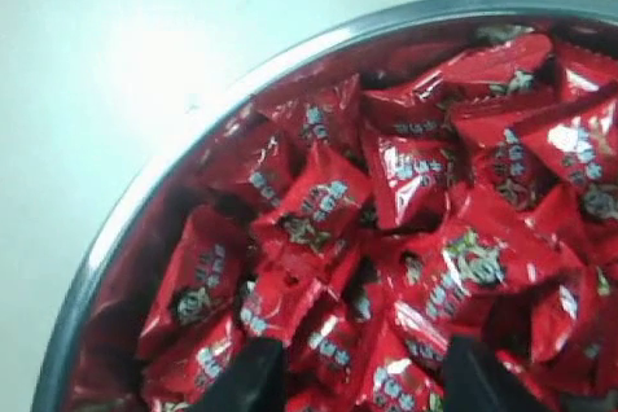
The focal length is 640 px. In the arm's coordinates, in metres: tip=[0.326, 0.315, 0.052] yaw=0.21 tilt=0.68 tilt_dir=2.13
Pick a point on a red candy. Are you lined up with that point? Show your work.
Red candy: at (403, 400)
Going straight down, the gripper lands at: (412, 384)
Offset right in the image ≈ -0.002 m
Offset up in the image ≈ -0.004 m
Image right, in the arm's axes = (cos(yaw), sin(yaw)) = (cos(0.21), sin(0.21)) = (0.978, 0.208)
Image up, in the arm's axes = (-sin(yaw), cos(yaw)) = (-0.208, 0.978)
Move = offset right × image right + offset up × image up = -0.002 × (0.978, 0.208) + (-0.004) × (-0.208, 0.978) = (-0.001, -0.004) m
New position = tip + move = (0.326, 0.315) + (-0.001, -0.004) = (0.325, 0.311) m
Distance to move = √((-0.001)² + (-0.004)²) = 0.004 m
Lined up (within 0.02 m)? 0.004 < 0.02, so yes
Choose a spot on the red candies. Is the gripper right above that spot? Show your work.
Red candies: at (474, 258)
Going straight down, the gripper lands at: (412, 384)
Offset right in the image ≈ 0.018 m
Offset up in the image ≈ 0.031 m
Image right, in the arm's axes = (cos(yaw), sin(yaw)) = (cos(0.21), sin(0.21)) = (0.978, 0.208)
Image up, in the arm's axes = (-sin(yaw), cos(yaw)) = (-0.208, 0.978)
Move = offset right × image right + offset up × image up = 0.018 × (0.978, 0.208) + 0.031 × (-0.208, 0.978) = (0.011, 0.034) m
New position = tip + move = (0.326, 0.315) + (0.011, 0.034) = (0.337, 0.349) m
Distance to move = √(0.011² + 0.034²) = 0.036 m
Lined up (within 0.02 m)? 0.036 ≥ 0.02, so no
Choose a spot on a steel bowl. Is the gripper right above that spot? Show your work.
Steel bowl: at (113, 232)
Going straight down, the gripper lands at: (412, 384)
Offset right in the image ≈ -0.084 m
Offset up in the image ≈ 0.041 m
Image right, in the arm's axes = (cos(yaw), sin(yaw)) = (cos(0.21), sin(0.21)) = (0.978, 0.208)
Image up, in the arm's axes = (-sin(yaw), cos(yaw)) = (-0.208, 0.978)
Move = offset right × image right + offset up × image up = -0.084 × (0.978, 0.208) + 0.041 × (-0.208, 0.978) = (-0.091, 0.023) m
New position = tip + move = (0.326, 0.315) + (-0.091, 0.023) = (0.235, 0.338) m
Distance to move = √((-0.091)² + 0.023²) = 0.094 m
Lined up (within 0.02 m)? 0.094 ≥ 0.02, so no
